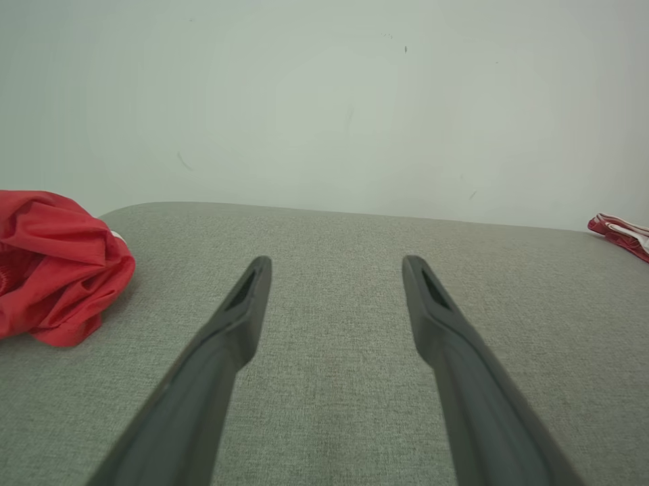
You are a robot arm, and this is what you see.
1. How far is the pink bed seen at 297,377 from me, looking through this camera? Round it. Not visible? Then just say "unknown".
unknown
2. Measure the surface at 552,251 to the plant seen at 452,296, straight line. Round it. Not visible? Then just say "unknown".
unknown
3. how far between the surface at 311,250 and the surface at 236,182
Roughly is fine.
Roughly 329 mm.
